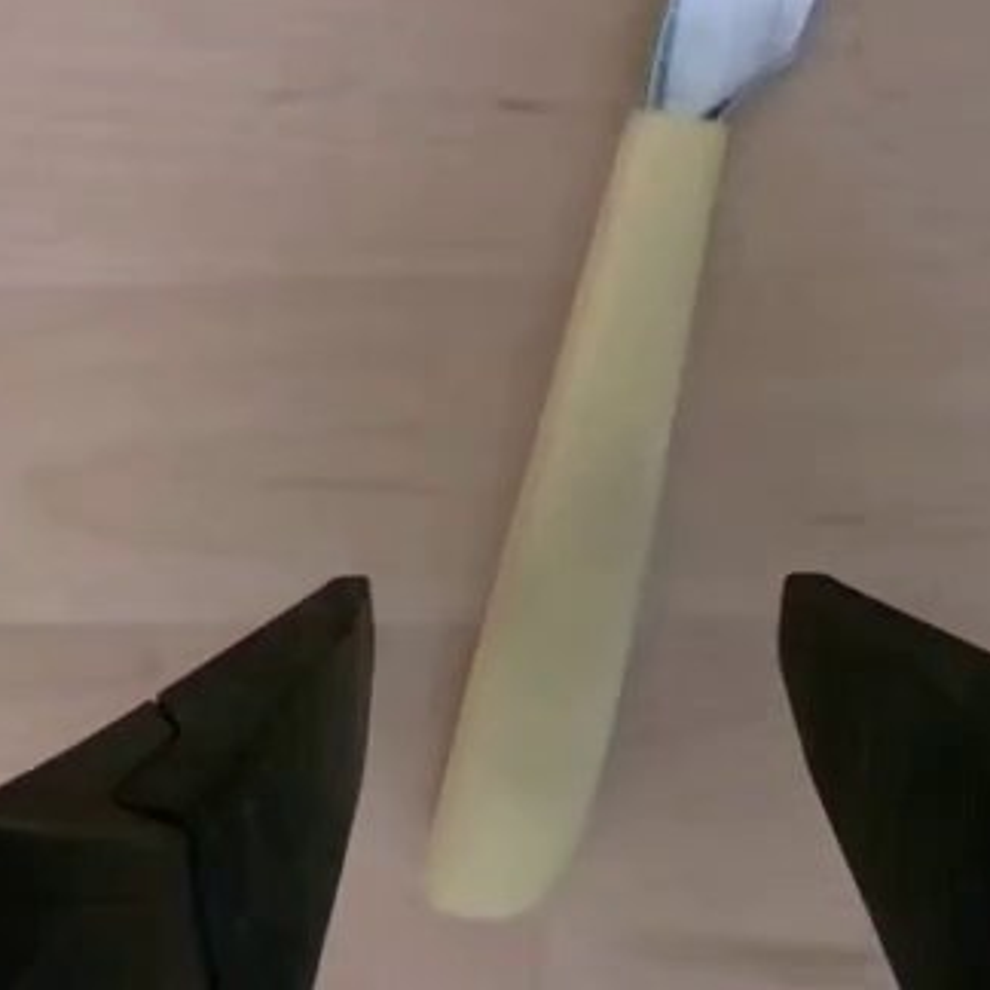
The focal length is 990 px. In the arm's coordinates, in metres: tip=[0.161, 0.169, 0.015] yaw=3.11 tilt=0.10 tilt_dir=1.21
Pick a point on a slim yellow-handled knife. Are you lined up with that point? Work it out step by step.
Slim yellow-handled knife: at (572, 514)
Going straight down, the gripper lands at: (565, 517)
Error right in the picture ≈ 0.001 m
Error up in the picture ≈ 0.000 m
Picture right, in the arm's axes = (cos(yaw), sin(yaw)) = (cos(3.11), sin(3.11)) = (-1.000, 0.032)
Picture up, in the arm's axes = (-sin(yaw), cos(yaw)) = (-0.032, -1.000)
Move = error right × picture right + error up × picture up = 0.001 × (-1.000, 0.032) + 0.000 × (-0.032, -1.000) = (-0.001, 0.000) m
Goal = tip + move = (0.161, 0.169) + (-0.001, 0.000) = (0.160, 0.169) m
Length of the move = √((-0.001)² + 0.000²) = 0.001 m
Lined up (within 0.02 m)? 0.001 < 0.02, so yes
